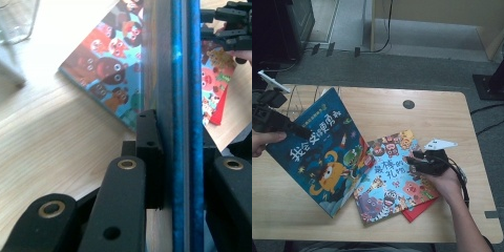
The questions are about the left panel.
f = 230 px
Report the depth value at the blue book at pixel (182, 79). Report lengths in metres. 0.07
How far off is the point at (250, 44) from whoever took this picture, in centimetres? 37
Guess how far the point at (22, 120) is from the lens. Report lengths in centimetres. 30
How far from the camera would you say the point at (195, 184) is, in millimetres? 66
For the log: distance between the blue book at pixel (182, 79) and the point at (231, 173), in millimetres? 33
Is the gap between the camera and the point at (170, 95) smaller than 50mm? no
